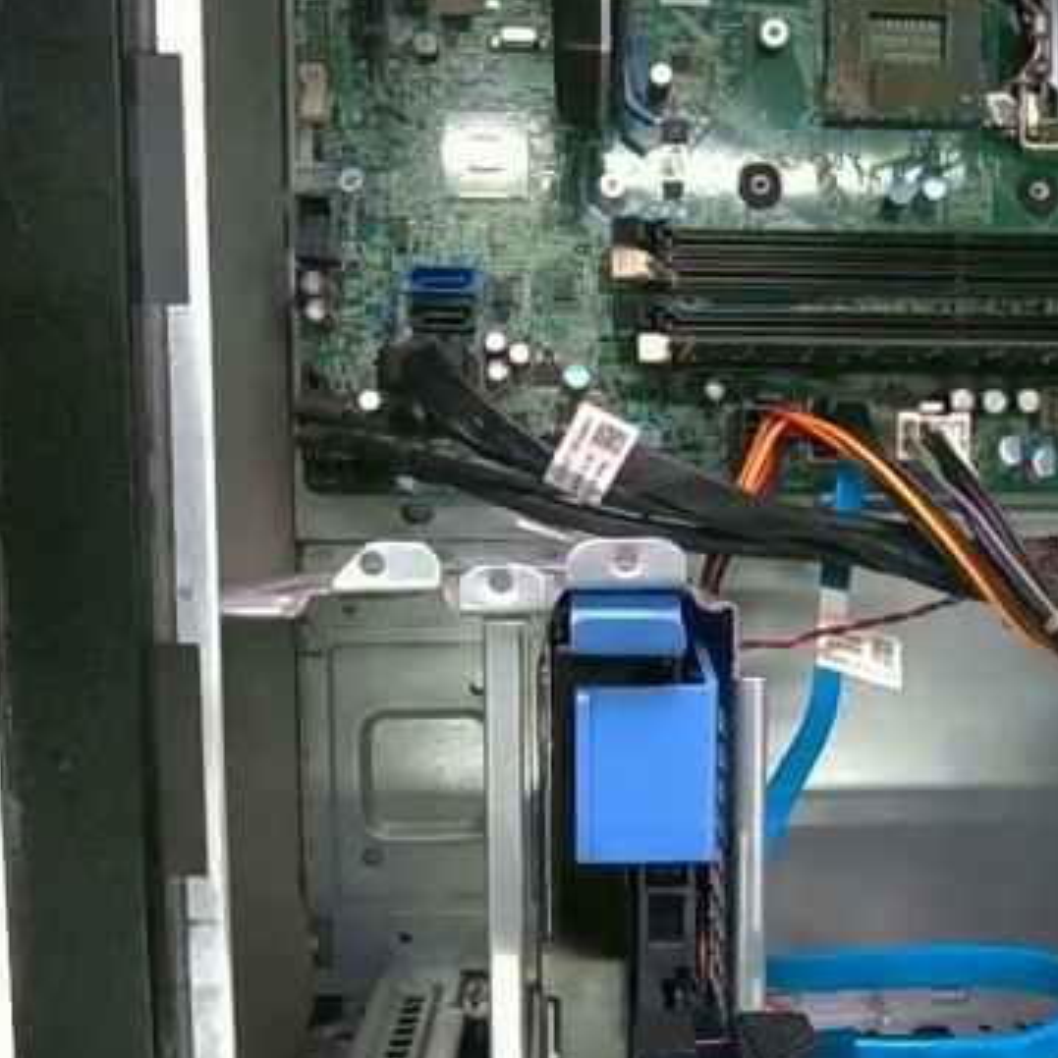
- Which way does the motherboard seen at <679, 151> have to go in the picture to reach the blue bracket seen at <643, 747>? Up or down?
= down
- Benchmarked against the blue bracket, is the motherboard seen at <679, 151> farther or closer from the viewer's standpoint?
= farther
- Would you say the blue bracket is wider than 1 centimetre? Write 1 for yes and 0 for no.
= 1
